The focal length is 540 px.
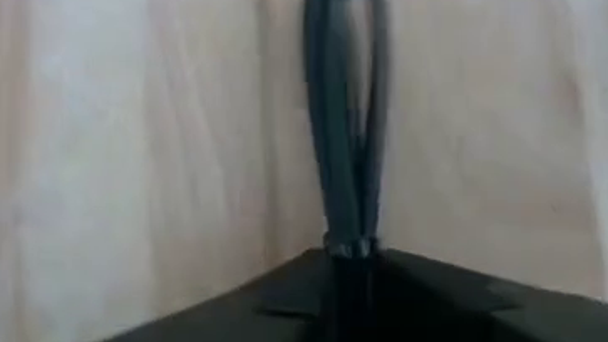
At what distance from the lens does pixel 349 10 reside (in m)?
0.113

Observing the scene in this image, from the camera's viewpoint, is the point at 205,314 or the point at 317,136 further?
the point at 317,136

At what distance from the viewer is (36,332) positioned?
102 millimetres

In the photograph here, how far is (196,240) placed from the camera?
0.348 ft

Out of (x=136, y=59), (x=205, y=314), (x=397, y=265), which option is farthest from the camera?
(x=136, y=59)

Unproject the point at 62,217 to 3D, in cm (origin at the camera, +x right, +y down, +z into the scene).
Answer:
(-4.7, 0.9, 10.5)

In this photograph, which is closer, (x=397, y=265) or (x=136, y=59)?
(x=397, y=265)

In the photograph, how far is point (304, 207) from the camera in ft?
0.355

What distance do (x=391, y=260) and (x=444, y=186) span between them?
0.086ft

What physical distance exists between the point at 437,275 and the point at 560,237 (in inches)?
1.75

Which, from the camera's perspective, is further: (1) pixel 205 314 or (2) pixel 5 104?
(2) pixel 5 104

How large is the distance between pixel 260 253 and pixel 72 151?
42 mm

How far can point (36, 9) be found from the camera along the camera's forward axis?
0.109m

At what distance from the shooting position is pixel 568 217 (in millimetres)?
112

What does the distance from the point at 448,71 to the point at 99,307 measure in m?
0.084

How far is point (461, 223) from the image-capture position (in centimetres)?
11.0

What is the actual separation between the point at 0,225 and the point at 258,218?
0.164 feet

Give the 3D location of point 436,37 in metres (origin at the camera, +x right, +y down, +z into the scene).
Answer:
(0.028, -0.028, 0.114)

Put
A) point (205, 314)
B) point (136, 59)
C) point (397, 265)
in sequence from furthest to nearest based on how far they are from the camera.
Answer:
point (136, 59), point (397, 265), point (205, 314)

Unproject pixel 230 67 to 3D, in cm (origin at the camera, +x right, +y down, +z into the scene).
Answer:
(-1.5, -2.1, 11.0)

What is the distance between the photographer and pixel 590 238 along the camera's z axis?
112mm

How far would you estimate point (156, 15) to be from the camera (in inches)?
4.33

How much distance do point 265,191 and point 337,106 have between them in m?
0.022
